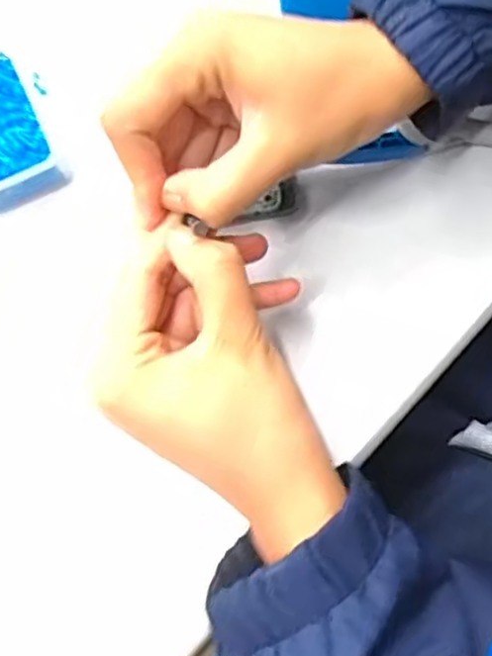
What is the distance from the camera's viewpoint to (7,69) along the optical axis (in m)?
0.367

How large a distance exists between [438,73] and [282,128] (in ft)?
0.212

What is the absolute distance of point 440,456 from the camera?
40.1 centimetres

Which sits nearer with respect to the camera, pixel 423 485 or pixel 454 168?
pixel 454 168

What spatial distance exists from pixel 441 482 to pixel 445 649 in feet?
0.419

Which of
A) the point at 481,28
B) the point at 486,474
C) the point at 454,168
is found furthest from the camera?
the point at 486,474

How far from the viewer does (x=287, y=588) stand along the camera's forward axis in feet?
0.881

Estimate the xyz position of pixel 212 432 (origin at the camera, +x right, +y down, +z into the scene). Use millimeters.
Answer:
(-11, 37, 271)

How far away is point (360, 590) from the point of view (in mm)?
276

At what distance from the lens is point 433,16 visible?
255mm

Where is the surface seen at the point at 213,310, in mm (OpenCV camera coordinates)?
(-12, -7, 274)

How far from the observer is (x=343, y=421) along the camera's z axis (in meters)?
0.378

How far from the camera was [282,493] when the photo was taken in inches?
10.88

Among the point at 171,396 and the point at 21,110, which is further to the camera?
the point at 21,110

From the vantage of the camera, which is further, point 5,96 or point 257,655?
point 5,96

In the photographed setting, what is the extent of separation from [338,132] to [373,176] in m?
0.092

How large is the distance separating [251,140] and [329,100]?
0.033 metres

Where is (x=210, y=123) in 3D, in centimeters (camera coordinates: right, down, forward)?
(-1.5, -8.5, 29.6)

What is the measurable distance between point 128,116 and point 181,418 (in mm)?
111

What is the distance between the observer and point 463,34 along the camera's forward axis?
25.7cm

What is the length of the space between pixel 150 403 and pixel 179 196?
79 mm

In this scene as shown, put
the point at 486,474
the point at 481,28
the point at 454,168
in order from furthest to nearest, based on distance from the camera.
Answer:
the point at 486,474, the point at 454,168, the point at 481,28

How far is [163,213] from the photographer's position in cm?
29.2
